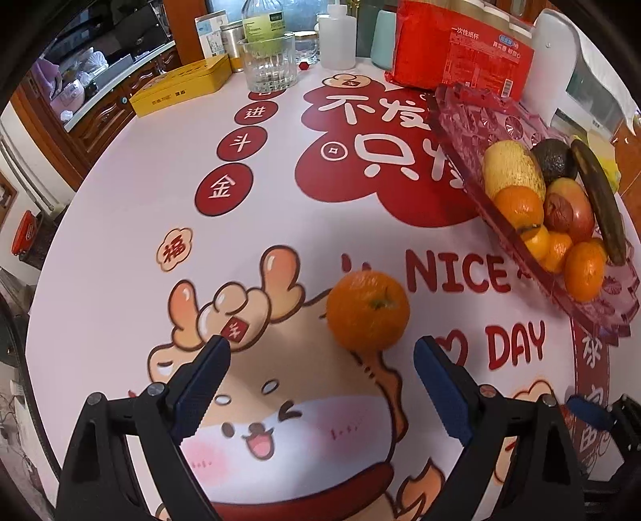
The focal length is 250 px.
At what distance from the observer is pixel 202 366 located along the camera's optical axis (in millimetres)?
82

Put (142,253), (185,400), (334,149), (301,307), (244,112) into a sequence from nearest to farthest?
(185,400), (301,307), (142,253), (334,149), (244,112)

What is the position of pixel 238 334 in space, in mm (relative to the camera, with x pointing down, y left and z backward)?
(39, 50, -144)

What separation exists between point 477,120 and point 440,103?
8.2 centimetres

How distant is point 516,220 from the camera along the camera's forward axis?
111 mm

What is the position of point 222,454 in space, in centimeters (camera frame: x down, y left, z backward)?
(11.2, 5.9, -11.2)

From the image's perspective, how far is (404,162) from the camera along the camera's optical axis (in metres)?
0.203

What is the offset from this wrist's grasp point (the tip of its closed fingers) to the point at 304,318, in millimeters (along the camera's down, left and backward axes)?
(-7, 8, -17)

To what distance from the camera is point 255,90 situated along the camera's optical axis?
0.274 m

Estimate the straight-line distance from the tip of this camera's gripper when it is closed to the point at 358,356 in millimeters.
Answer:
29

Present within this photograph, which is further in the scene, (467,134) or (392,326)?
(467,134)

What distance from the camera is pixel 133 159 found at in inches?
9.31

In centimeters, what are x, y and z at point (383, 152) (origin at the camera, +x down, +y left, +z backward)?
(-11.2, -6.1, -20.8)

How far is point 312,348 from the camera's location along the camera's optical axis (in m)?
0.140

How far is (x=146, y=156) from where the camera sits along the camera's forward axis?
0.767ft

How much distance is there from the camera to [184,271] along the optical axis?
0.164m

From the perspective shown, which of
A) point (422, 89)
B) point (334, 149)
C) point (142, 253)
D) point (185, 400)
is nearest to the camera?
point (185, 400)

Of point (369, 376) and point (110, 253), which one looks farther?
point (110, 253)

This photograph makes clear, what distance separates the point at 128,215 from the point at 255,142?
0.153 meters

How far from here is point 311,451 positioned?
0.114 m

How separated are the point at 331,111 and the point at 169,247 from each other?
0.740 feet

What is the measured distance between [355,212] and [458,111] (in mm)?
147

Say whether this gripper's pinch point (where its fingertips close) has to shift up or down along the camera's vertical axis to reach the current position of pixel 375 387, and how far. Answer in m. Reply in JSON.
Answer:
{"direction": "down", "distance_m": 0.032}

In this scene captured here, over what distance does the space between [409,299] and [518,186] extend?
0.106 m

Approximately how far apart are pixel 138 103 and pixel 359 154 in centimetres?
42.1

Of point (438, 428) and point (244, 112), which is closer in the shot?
point (438, 428)

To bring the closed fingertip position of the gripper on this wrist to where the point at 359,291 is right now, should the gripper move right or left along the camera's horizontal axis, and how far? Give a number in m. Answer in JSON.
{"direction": "right", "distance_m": 0.020}
